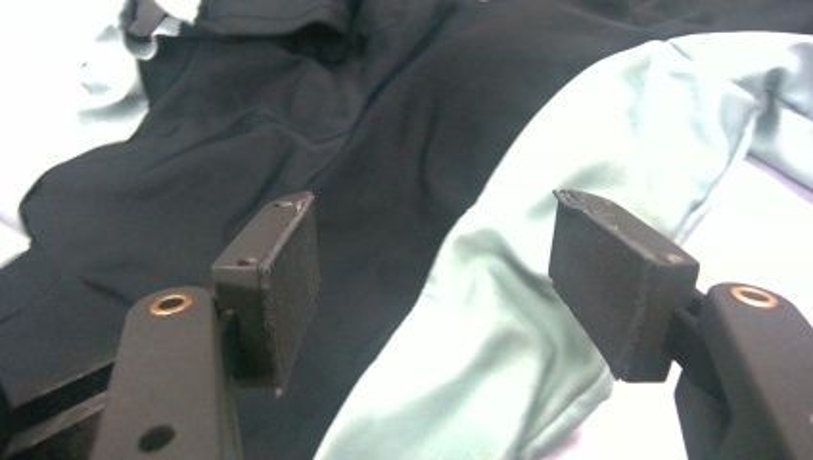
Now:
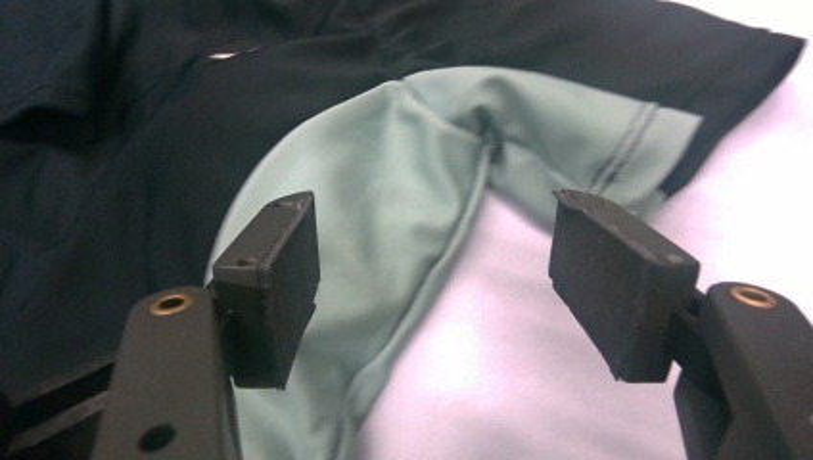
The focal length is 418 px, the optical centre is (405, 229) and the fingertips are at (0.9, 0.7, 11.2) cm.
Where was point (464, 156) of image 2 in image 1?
[738, 117]
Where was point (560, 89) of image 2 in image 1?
out of view
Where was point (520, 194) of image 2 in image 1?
[785, 162]
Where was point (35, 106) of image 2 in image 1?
[316, 21]
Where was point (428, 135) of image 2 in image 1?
[704, 93]
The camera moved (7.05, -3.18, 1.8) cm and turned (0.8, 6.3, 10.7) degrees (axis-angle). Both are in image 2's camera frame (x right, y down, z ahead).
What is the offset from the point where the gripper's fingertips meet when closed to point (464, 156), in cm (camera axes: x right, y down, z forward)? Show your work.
Same point in image 1: (738, 117)
Lens distortion: small
Corrected for the turn = (738, 117) rotated by (-0.8, -6.3, -10.7) degrees = (644, 80)
Shift in x = 644 - 464 = 180 px
Pixels from centre = 644 - 405 = 239 px
Depth = (focal length * move right - pixels from centre * move ahead) / shift = (418 * 7.05 - 239 * 1.8) / 180 = (2946.9 - 430.2) / 180 = 2516.7 / 180 = 14.0 cm
Right of the camera = (x - centre x) * depth / focal length = (464 - 405) * 14.0 / 418 = 2.0 cm
Down from the camera = (y - centre y) * depth / focal length = (156 - 229) * 14.0 / 418 = -2.4 cm
From the fingertips = (right, down, depth) - fingertips = (2.0, -2.4, 14.0) - (0.9, 0.7, 11.2) = (1.1, -3.1, 2.8) cm
Would the fingertips close on that exact spot? no
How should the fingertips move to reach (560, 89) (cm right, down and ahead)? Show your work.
Same point in image 1: out of view, so can't triangulate
Depth ≈ 12.4 cm
Right of the camera = (x - centre x) * depth / focal length = (560 - 405) * 12.4 / 418 = 4.6 cm
Down from the camera = (y - centre y) * depth / focal length = (89 - 229) * 12.4 / 418 = -4.2 cm
From the fingertips = (right, down, depth) - fingertips = (4.6, -4.2, 12.4) - (0.9, 0.7, 11.2) = (3.7, -4.9, 1.2) cm
Would the fingertips close on that exact spot? no
